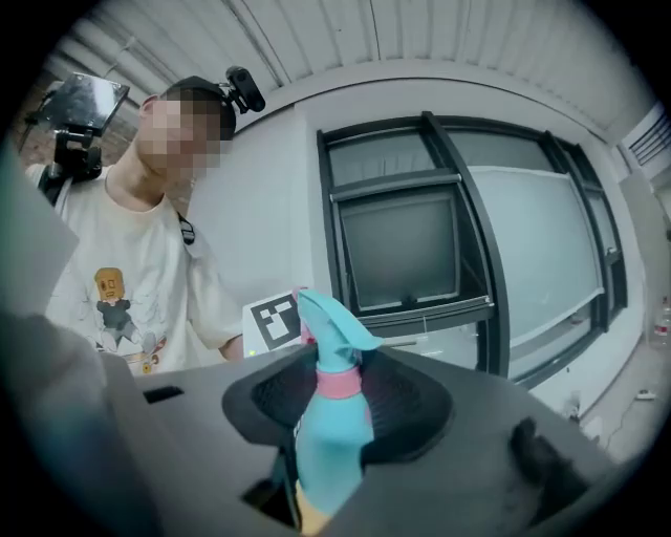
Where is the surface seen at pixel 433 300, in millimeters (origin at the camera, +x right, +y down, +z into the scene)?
(665, 229, 1019)

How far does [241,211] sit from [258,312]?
83.3cm

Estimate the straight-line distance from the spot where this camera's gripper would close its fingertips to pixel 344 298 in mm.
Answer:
754

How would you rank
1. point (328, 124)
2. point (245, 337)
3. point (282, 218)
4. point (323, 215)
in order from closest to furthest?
point (245, 337) < point (282, 218) < point (323, 215) < point (328, 124)

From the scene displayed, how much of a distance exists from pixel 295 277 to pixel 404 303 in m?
0.789

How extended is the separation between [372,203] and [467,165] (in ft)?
2.921

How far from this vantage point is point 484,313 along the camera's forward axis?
67.5 centimetres

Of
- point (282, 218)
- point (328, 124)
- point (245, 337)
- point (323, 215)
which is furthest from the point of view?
point (328, 124)

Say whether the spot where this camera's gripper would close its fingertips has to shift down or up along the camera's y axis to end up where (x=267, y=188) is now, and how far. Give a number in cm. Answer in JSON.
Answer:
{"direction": "up", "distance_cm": 47.9}

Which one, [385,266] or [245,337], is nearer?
[245,337]

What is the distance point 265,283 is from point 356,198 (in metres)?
0.758

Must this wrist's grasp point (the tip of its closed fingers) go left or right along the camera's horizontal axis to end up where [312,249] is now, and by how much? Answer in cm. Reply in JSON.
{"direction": "left", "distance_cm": 10.8}

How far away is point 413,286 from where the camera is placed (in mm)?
1037

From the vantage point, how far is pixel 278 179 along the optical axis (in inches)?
29.26

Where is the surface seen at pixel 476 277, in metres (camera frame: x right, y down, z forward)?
(0.837, 0.056, 0.792)

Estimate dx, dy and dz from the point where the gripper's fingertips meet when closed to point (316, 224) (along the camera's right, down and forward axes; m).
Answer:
(-0.109, -0.265, 0.647)

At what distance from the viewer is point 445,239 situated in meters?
0.967

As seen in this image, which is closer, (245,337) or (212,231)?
(245,337)

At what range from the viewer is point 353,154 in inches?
46.89

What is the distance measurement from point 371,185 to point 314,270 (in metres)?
0.661

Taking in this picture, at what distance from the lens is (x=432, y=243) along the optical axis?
0.988 meters

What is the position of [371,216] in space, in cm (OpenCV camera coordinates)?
(21.9, -35.6, 105.0)

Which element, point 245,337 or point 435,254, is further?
point 435,254

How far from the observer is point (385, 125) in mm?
1049

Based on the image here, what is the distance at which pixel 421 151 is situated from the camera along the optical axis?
3.514 ft

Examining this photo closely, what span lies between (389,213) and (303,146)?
68.7cm

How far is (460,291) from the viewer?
3.221 feet
